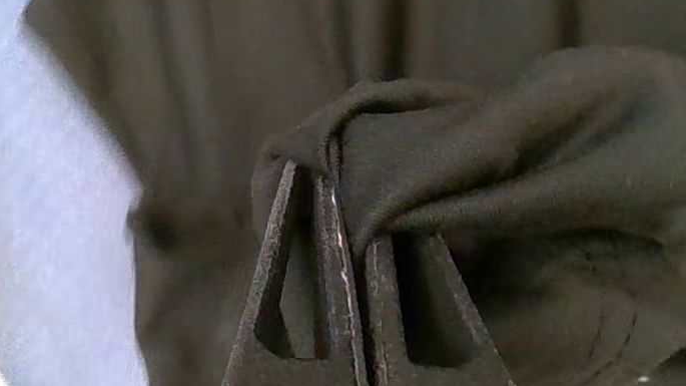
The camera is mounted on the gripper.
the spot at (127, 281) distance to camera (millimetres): 208
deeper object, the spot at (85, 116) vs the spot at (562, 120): spot at (85, 116)
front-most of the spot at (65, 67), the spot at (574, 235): spot at (574, 235)
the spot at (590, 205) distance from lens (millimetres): 147
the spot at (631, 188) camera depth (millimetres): 148
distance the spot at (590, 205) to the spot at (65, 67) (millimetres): 153
